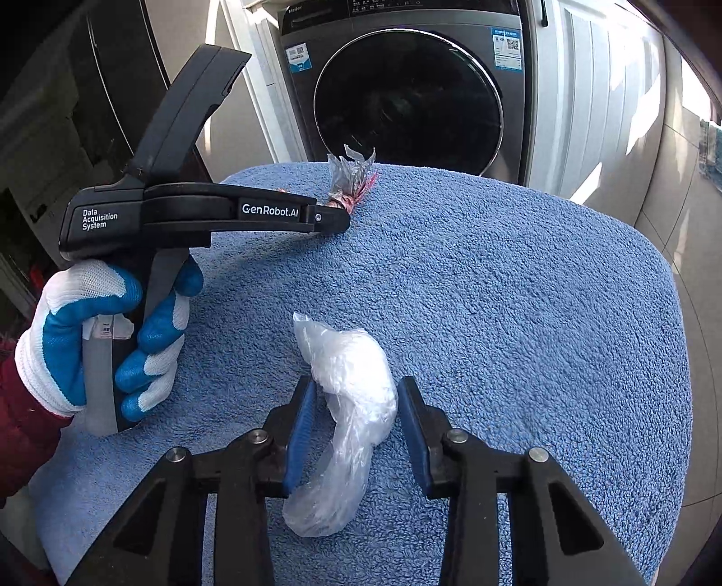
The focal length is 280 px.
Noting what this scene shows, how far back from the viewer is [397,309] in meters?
0.160

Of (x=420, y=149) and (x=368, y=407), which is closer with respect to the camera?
(x=368, y=407)

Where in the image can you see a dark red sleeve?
(23,433)

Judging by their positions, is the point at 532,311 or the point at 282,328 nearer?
the point at 532,311

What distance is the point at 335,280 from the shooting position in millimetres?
183

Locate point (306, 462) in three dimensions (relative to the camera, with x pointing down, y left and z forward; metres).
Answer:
(0.070, 0.024, 0.117)

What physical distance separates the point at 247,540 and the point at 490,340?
139mm

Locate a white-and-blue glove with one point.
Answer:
(63,353)

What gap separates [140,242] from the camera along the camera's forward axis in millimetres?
85

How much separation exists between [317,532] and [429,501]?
48mm

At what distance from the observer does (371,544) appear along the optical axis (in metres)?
0.088

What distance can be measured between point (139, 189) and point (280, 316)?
0.383 ft

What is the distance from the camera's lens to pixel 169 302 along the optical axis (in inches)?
4.91

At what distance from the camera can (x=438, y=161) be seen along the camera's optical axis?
60.3 cm

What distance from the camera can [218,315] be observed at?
187 mm

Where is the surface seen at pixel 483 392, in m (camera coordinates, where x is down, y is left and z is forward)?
(0.038, -0.061, 0.120)

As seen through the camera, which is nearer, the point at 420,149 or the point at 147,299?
the point at 147,299

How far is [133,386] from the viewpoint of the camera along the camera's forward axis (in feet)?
0.361

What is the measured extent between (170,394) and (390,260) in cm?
17.8
